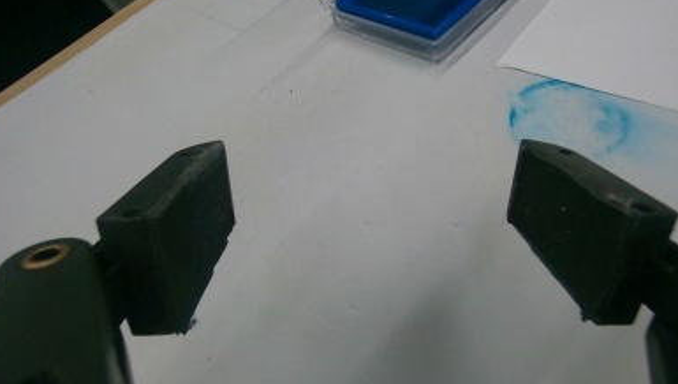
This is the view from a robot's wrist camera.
Would you say pixel <134, 242> or pixel <379, 268> is farther from the camera?
1: pixel <379, 268> 2: pixel <134, 242>
1
Camera distance of pixel <670, 214>?
1: 103 millimeters 2: 65 millimeters
2
As seen in the photo, which lies farther from the camera: pixel <543, 173> or pixel <427, 240>?
1: pixel <543, 173> 2: pixel <427, 240>
2
Verify: pixel <289, 314> has smaller depth from the camera than pixel <615, 245>.
1: No 2: Yes
1
Using depth, how far is pixel <379, 268> from pixel <289, 314>?
1: 39 millimeters 2: 20 millimeters
1
Between pixel <134, 242> and pixel <615, 245>, how far is it?
1: 87 millimeters 2: 175 millimeters
1
Next, the distance between pixel <427, 240> and pixel <543, 173>.
1: 20 millimeters 2: 67 millimeters 3: 37 millimeters
2
